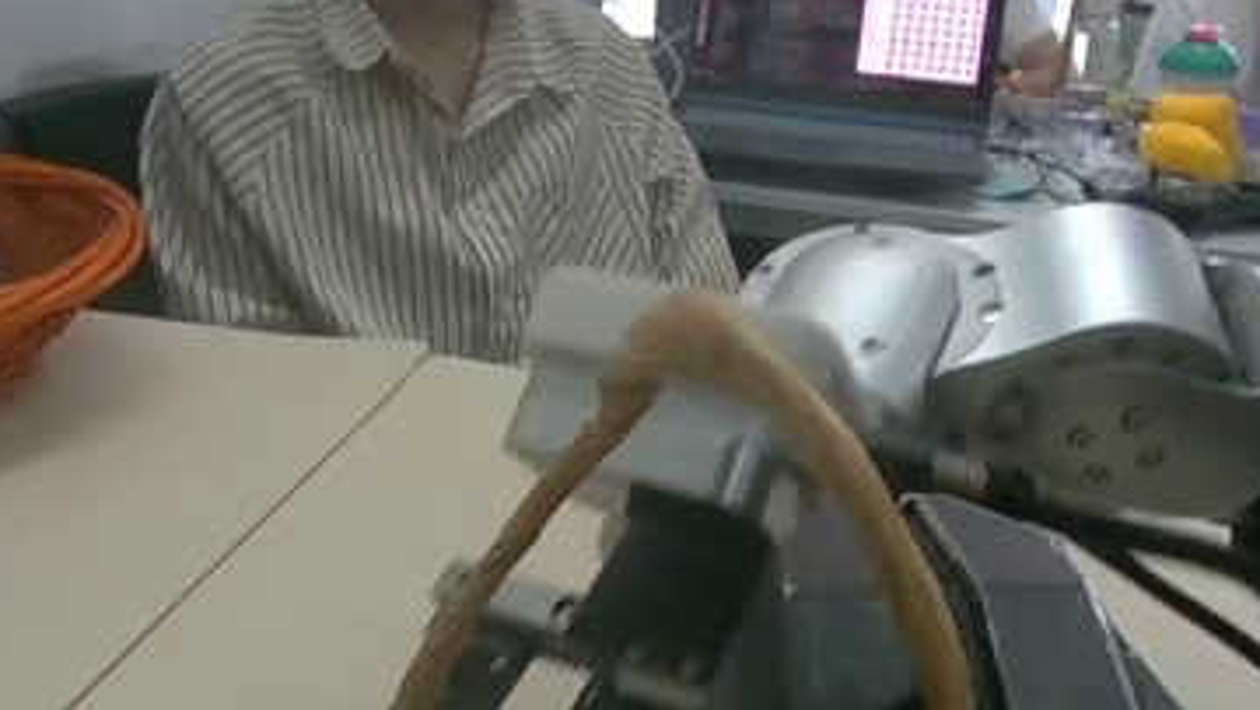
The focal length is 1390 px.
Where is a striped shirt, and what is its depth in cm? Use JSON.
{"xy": [316, 197], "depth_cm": 90.0}
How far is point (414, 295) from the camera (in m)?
0.930
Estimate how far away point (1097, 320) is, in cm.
27.8
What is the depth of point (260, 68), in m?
0.888
